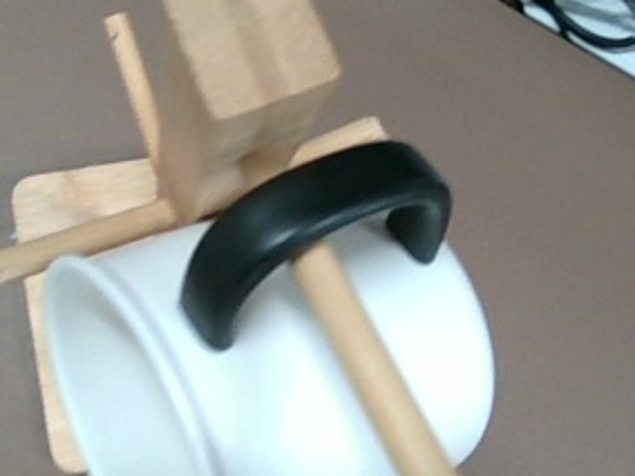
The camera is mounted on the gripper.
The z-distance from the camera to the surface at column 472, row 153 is 0.530 meters.
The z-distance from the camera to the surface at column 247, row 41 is 0.153 meters.
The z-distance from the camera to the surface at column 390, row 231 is 0.208 meters.
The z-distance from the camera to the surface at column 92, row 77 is 0.497 meters.
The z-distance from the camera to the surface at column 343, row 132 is 0.262 meters.
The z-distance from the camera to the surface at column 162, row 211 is 0.259 meters.
